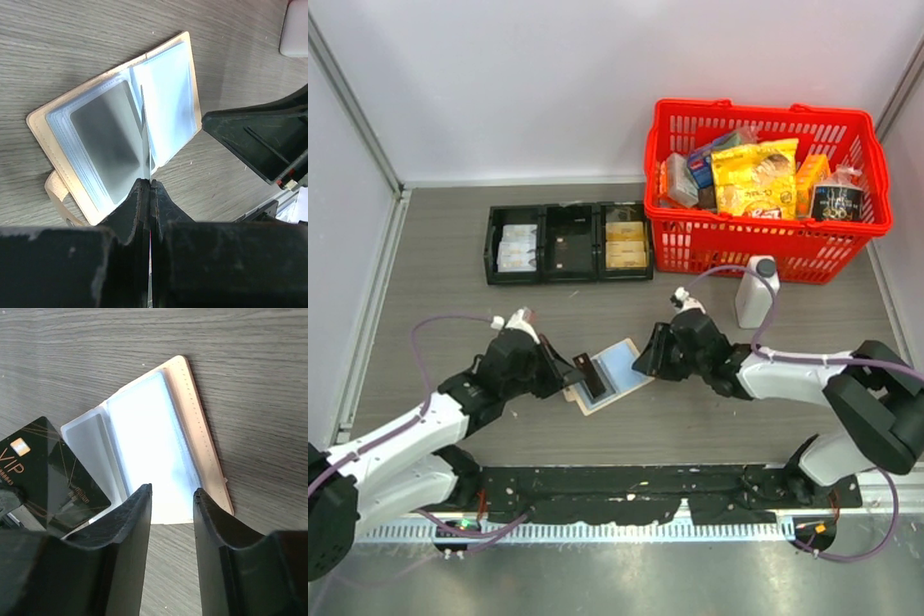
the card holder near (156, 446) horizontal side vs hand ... left
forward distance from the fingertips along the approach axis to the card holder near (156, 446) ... 3 centimetres
